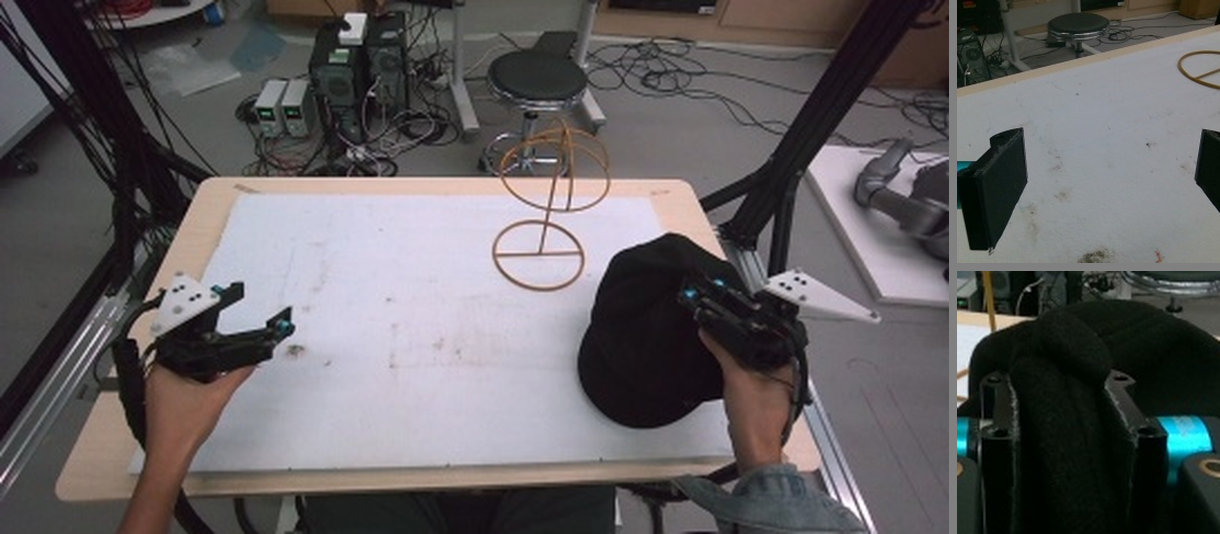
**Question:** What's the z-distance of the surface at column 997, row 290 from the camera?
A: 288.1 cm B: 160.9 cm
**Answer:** B: 160.9 cm

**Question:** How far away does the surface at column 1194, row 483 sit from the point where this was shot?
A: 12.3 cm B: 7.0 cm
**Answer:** B: 7.0 cm

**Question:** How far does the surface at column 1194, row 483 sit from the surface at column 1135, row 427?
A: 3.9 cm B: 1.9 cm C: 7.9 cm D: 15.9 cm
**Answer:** B: 1.9 cm

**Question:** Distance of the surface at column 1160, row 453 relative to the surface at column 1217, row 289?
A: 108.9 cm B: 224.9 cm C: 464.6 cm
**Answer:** A: 108.9 cm

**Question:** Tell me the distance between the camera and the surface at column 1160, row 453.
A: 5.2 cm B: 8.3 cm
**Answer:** B: 8.3 cm

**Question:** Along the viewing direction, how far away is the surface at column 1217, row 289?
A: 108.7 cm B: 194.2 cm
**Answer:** A: 108.7 cm

